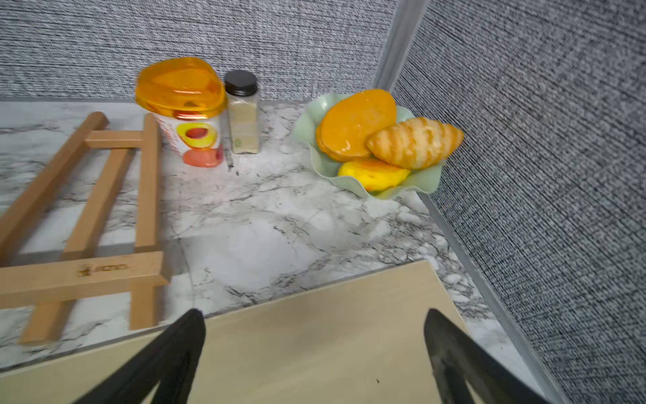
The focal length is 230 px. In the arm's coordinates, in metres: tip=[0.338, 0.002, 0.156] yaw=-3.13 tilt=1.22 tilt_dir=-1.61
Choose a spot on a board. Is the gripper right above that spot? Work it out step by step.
Board: pixel (330, 344)
Going straight down, the gripper lands at: (292, 376)
Error right in the image ≈ 0.036 m
Error up in the image ≈ 0.026 m
Image right, in the arm's axes = (cos(yaw), sin(yaw)) = (cos(-3.13), sin(-3.13)) = (-1.000, -0.012)
Image up, in the arm's axes = (-sin(yaw), cos(yaw)) = (0.012, -1.000)
Move = error right × image right + error up × image up = 0.036 × (-1.000, -0.012) + 0.026 × (0.012, -1.000) = (-0.036, -0.026) m
New position = tip + move = (0.338, 0.002) + (-0.036, -0.026) = (0.302, -0.024) m
Distance to move = √((-0.036)² + (-0.026)²) = 0.044 m
Lined up (within 0.02 m)? 0.044 ≥ 0.02, so no
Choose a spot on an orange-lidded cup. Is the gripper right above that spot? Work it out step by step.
Orange-lidded cup: pixel (180, 87)
Going straight down, the gripper lands at: (292, 376)
Error right in the image ≈ -0.156 m
Error up in the image ≈ 0.232 m
Image right, in the arm's axes = (cos(yaw), sin(yaw)) = (cos(-3.13), sin(-3.13)) = (-1.000, -0.012)
Image up, in the arm's axes = (-sin(yaw), cos(yaw)) = (0.012, -1.000)
Move = error right × image right + error up × image up = -0.156 × (-1.000, -0.012) + 0.232 × (0.012, -1.000) = (0.159, -0.230) m
New position = tip + move = (0.338, 0.002) + (0.159, -0.230) = (0.497, -0.228) m
Distance to move = √(0.159² + (-0.230)²) = 0.280 m
Lined up (within 0.02 m)? 0.280 ≥ 0.02, so no
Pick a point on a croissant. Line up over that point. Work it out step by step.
Croissant: pixel (418, 142)
Going straight down, the gripper lands at: (292, 376)
Error right in the image ≈ 0.150 m
Error up in the image ≈ 0.239 m
Image right, in the arm's axes = (cos(yaw), sin(yaw)) = (cos(-3.13), sin(-3.13)) = (-1.000, -0.012)
Image up, in the arm's axes = (-sin(yaw), cos(yaw)) = (0.012, -1.000)
Move = error right × image right + error up × image up = 0.150 × (-1.000, -0.012) + 0.239 × (0.012, -1.000) = (-0.147, -0.241) m
New position = tip + move = (0.338, 0.002) + (-0.147, -0.241) = (0.191, -0.239) m
Distance to move = √((-0.147)² + (-0.241)²) = 0.282 m
Lined up before moving (within 0.02 m)? 0.282 ≥ 0.02, so no
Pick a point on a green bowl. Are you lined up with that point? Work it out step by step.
Green bowl: pixel (422, 181)
Going straight down, the gripper lands at: (292, 376)
Error right in the image ≈ 0.165 m
Error up in the image ≈ 0.209 m
Image right, in the arm's axes = (cos(yaw), sin(yaw)) = (cos(-3.13), sin(-3.13)) = (-1.000, -0.012)
Image up, in the arm's axes = (-sin(yaw), cos(yaw)) = (0.012, -1.000)
Move = error right × image right + error up × image up = 0.165 × (-1.000, -0.012) + 0.209 × (0.012, -1.000) = (-0.162, -0.211) m
New position = tip + move = (0.338, 0.002) + (-0.162, -0.211) = (0.176, -0.209) m
Distance to move = √((-0.162)² + (-0.211)²) = 0.266 m
Lined up (within 0.02 m)? 0.266 ≥ 0.02, so no
